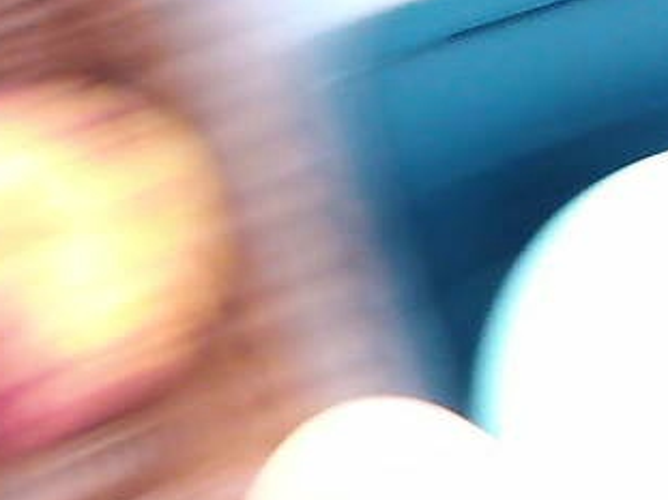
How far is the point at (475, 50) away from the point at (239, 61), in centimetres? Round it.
7
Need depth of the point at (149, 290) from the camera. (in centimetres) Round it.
23
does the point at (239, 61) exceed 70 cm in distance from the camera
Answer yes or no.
No
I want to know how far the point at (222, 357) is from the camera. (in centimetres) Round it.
26
